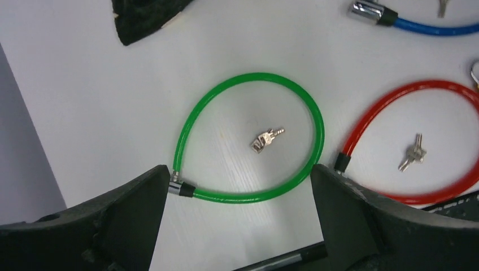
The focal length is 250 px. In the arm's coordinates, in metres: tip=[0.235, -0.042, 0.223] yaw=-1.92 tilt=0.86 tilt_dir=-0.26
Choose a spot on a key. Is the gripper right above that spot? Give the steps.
Key: pixel (263, 140)
Where the gripper would land: (255, 145)
Gap right in the picture ≈ 0.012 m
Gap up in the picture ≈ 0.006 m
Picture right, in the arm's axes = (cos(yaw), sin(yaw)) = (cos(-1.92), sin(-1.92)) = (-0.342, -0.940)
Picture up, in the arm's axes = (-sin(yaw), cos(yaw)) = (0.940, -0.342)
Move = gap right × picture right + gap up × picture up = 0.012 × (-0.342, -0.940) + 0.006 × (0.940, -0.342) = (0.002, -0.013) m
Goal = tip + move = (0.235, -0.042) + (0.002, -0.013) = (0.237, -0.055) m
Length of the move = √(0.002² + (-0.013)²) = 0.013 m
Lined up (within 0.02 m)? 0.013 < 0.02, so yes
